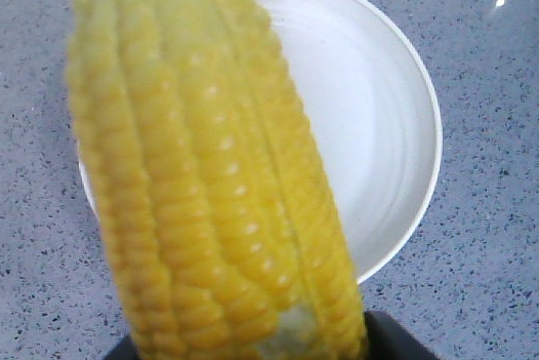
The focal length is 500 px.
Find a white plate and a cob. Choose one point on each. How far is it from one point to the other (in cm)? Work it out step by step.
White plate: pixel (359, 73), depth ≈ 29.7 cm
Cob: pixel (224, 243), depth ≈ 8.3 cm
Gap across the image ≈ 11.1 cm
Depth gap = 29.7 − 8.3 = 21.4 cm
Straight-line distance = √(gap across the image² + depth gap²) = √(11.1² + 21.4²) = 24.1 cm
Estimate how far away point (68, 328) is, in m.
0.280
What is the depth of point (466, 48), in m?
0.309
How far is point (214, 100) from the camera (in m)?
0.082
